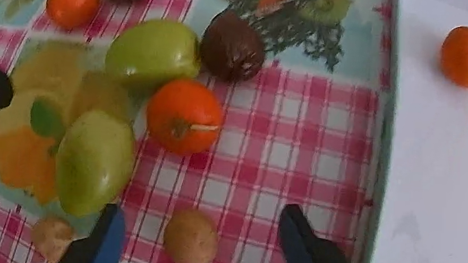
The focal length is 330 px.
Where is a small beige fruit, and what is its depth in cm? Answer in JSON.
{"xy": [190, 240], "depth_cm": 13.1}
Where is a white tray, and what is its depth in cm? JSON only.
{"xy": [461, 187], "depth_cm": 13.1}
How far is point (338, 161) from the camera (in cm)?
15.3
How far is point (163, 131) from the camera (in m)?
0.146
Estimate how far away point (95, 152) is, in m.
0.139
